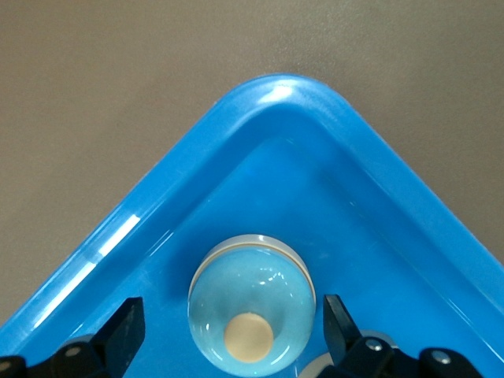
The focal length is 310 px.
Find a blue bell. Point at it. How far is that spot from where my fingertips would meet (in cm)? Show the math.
Where the fingertips would meet: at (233, 301), depth ≈ 16.4 cm
Blue bell: at (250, 309), depth ≈ 12.4 cm
Ahead = object depth - fingertip depth = 12.4 - 16.4 = -4.0 cm
Right of the fingertips ≈ 1.0 cm
Down from the fingertips ≈ -1.1 cm
Straight-line distance = sqrt(ahead^2 + right^2 + down^2) = sqrt((-4.0)^2 + 1.0^2 + (-1.1)^2) = 4.3 cm
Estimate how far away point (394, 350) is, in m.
0.102
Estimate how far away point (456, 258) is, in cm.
12.9
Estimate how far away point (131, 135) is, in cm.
15.9
